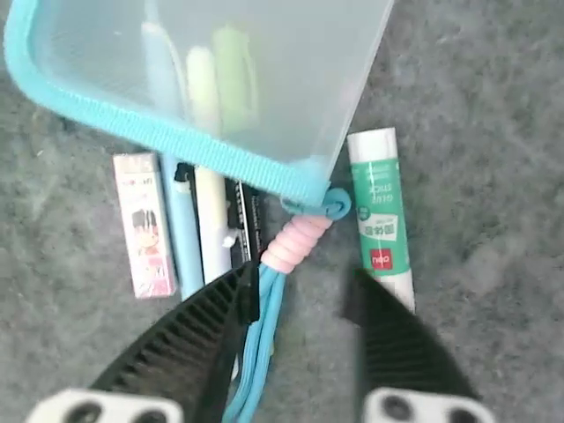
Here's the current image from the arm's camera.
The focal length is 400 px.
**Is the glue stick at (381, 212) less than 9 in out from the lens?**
yes

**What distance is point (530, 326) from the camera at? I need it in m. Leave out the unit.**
0.188

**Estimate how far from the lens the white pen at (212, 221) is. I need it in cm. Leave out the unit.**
17.5

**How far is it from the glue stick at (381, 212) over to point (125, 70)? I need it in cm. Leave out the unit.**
12.6

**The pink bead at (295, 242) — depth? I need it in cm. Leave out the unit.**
17.0

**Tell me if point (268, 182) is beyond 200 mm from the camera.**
no

